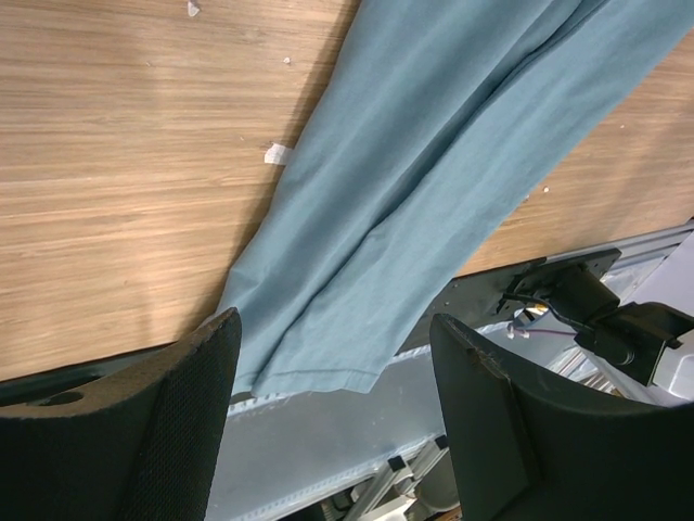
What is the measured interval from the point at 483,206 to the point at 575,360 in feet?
2.352

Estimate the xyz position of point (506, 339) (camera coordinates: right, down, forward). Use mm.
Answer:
(228, 109, 608)

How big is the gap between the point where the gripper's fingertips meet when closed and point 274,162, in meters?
0.115

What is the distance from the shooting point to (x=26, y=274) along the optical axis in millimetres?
210

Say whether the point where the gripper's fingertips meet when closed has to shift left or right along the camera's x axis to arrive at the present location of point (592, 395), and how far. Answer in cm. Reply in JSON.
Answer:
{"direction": "right", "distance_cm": 4.5}

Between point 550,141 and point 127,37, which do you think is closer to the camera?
point 127,37

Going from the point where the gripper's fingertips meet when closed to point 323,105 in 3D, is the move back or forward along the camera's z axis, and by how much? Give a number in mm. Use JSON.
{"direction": "forward", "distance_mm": 62}

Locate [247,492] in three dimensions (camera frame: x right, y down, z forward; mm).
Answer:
(-136, 311, 573)

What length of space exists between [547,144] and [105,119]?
0.287 m

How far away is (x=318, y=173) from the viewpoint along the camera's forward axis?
0.235m

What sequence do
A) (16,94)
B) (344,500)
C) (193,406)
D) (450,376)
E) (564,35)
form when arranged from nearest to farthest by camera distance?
1. (193,406)
2. (450,376)
3. (16,94)
4. (564,35)
5. (344,500)

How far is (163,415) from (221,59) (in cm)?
15.5

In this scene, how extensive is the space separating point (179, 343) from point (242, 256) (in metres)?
0.161

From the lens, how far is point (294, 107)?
0.702 feet

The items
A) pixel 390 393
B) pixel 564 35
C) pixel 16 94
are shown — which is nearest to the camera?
pixel 16 94

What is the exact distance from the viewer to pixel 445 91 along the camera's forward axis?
23.1cm

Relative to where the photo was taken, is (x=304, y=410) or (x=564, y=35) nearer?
(x=564, y=35)

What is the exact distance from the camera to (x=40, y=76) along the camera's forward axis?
0.517 ft

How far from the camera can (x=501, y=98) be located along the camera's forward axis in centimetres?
25.7

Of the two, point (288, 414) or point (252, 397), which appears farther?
point (288, 414)

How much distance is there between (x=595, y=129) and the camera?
0.349 m

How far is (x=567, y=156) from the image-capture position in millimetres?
358

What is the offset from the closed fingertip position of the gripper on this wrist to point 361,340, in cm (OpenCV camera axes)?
(1.6, 5.5, 25.5)

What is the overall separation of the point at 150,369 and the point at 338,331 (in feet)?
0.943

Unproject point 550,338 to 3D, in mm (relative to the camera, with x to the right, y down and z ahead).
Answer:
(337, 125, 705)

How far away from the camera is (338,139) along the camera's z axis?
0.743 feet

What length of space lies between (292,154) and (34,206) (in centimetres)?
12.2
